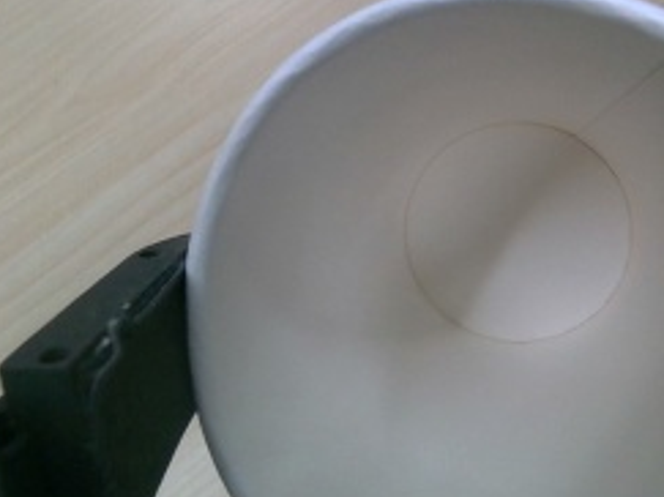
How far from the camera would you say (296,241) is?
0.305ft

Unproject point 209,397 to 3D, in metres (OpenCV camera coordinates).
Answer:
(-0.017, 0.021, 0.086)

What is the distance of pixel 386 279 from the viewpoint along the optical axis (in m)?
0.111

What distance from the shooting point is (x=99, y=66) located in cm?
24.9

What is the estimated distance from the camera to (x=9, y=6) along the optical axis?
0.266 meters

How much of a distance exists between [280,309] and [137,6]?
0.211 meters

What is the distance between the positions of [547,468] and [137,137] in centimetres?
19.6

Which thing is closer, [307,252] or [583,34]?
[583,34]

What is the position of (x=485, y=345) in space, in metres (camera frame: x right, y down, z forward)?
(0.031, 0.019, 0.116)

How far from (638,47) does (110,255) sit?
19.5cm

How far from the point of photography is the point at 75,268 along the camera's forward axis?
0.221 metres

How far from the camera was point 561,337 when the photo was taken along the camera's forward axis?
4.49 inches

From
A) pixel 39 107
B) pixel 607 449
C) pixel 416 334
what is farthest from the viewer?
pixel 39 107

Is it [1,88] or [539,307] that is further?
[1,88]

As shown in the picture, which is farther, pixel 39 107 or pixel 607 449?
pixel 39 107

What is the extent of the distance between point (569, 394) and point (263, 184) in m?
0.063

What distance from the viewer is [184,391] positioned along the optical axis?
3.39 inches

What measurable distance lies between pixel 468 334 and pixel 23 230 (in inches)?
7.03

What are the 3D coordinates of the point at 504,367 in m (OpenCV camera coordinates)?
(0.033, 0.023, 0.111)

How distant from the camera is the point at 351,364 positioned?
10.1cm

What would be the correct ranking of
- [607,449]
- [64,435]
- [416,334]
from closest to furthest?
[64,435] → [607,449] → [416,334]

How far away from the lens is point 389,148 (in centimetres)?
9.6

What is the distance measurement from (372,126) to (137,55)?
0.623 feet
